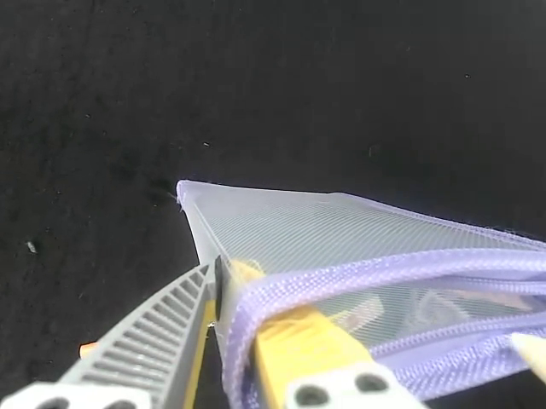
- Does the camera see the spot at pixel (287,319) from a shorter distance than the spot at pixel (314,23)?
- Yes.
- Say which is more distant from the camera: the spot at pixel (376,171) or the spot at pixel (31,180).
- The spot at pixel (376,171).
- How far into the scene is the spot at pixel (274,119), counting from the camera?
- 301 millimeters.
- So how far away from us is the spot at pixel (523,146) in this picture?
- 343 millimeters.
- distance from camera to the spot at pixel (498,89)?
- 340 millimeters.
